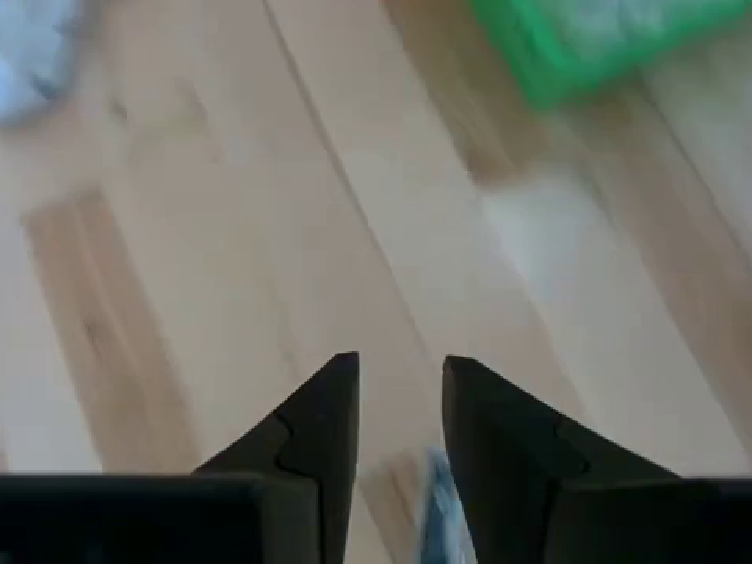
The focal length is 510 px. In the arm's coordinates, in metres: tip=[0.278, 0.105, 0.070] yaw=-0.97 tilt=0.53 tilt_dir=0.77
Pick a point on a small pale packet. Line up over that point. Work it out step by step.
Small pale packet: at (439, 502)
Spot straight below the gripper: (403, 369)
Gap right in the image ~ 0.012 m
Gap up in the image ~ -0.047 m
Image right, in the arm's axes = (cos(yaw), sin(yaw)) = (cos(-0.97), sin(-0.97)) = (0.565, -0.825)
Image up, in the arm's axes = (-sin(yaw), cos(yaw)) = (0.825, 0.565)
Move = gap right * image right + gap up * image up = 0.012 * (0.565, -0.825) + (-0.047) * (0.825, 0.565) = (-0.032, -0.036) m
Goal = tip + move = (0.278, 0.105) + (-0.032, -0.036) = (0.246, 0.069) m
Length of the move = sqrt((-0.032)**2 + (-0.036)**2) = 0.048 m
Lined up to begin with (within 0.02 m)? 0.048 >= 0.02, so no
